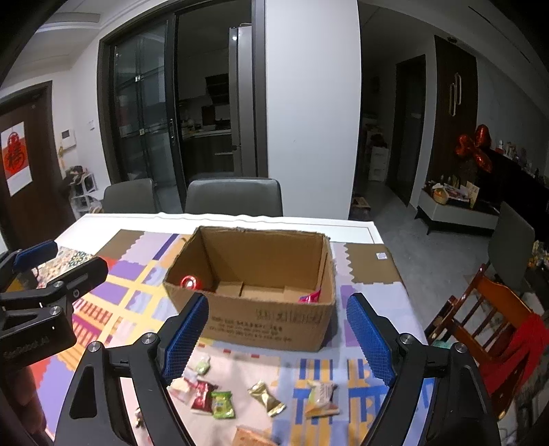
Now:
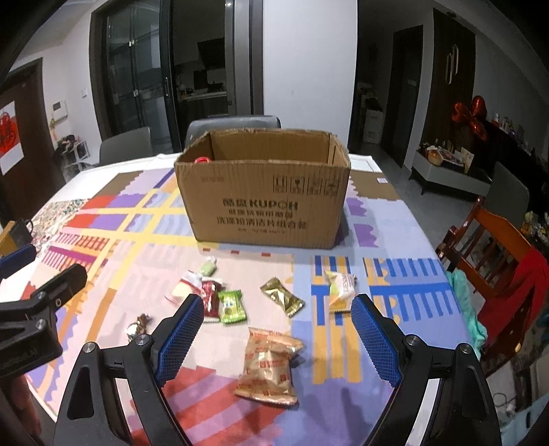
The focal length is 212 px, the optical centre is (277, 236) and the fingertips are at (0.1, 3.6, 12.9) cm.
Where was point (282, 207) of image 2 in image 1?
[268, 328]
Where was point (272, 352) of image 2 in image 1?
out of view
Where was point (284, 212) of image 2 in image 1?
[269, 331]
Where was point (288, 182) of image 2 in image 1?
[271, 314]
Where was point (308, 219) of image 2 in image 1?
[293, 336]
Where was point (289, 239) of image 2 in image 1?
[276, 345]
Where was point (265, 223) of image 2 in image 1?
[253, 335]
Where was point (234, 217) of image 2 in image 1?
[224, 328]
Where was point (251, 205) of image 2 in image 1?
[238, 324]
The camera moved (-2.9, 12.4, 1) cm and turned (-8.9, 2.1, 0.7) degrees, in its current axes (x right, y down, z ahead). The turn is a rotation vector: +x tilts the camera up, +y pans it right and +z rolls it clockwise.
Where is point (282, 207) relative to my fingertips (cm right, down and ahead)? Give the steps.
Same point in image 1: (268, 328)
Lens distortion: too large to triangulate
Depth by eye ≈ 28.3 cm
Right of the camera = (x - centre x) · depth / focal length = (282 - 277) · 28.3 / 212 = 0.7 cm
Down from the camera = (y - centre y) · depth / focal length = (207 - 236) · 28.3 / 212 = -3.9 cm
Offset = (right, down, depth) - fingertips = (0.7, -3.9, 28.3) - (0.1, 3.6, 12.9) = (0.6, -7.5, 15.4) cm
Between the fingers? no
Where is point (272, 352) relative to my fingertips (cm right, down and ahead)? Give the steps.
Same point in image 1: out of view, so can't triangulate
Depth by eye ≈ 18.6 cm
Right of the camera ≈ -0.5 cm
Down from the camera ≈ 11.4 cm
Offset = (right, down, depth) - fingertips = (-0.5, 11.4, 18.6) - (0.1, 3.6, 12.9) = (-0.6, 7.8, 5.7) cm
Between the fingers? no
